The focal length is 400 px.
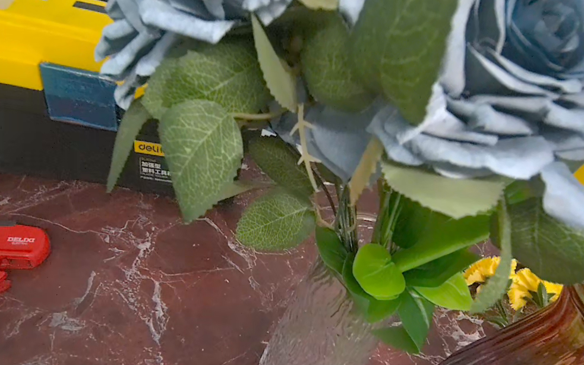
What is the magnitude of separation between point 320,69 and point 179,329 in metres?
0.335

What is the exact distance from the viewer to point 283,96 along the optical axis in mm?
141

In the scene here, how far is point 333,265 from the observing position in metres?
0.227

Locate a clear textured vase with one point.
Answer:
(312, 353)

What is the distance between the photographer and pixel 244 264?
1.533ft

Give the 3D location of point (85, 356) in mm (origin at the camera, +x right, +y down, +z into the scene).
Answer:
(-189, 150, 351)

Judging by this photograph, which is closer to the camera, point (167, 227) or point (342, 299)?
point (342, 299)

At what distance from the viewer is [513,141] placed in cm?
10.8

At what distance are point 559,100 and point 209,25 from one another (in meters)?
0.103

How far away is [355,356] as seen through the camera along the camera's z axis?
291 mm

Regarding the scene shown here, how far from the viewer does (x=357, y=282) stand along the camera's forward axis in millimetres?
213

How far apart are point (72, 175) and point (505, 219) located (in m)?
0.485

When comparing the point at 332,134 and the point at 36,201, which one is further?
the point at 36,201

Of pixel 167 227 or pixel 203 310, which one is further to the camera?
pixel 167 227

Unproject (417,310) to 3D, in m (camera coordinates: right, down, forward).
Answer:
(0.074, 0.071, 0.231)

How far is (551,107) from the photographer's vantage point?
0.100 meters

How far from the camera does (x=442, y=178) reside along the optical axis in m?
0.104

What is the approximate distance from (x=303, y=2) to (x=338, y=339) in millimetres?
226

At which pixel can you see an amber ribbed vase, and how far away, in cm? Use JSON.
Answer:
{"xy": [570, 359], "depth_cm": 28.0}
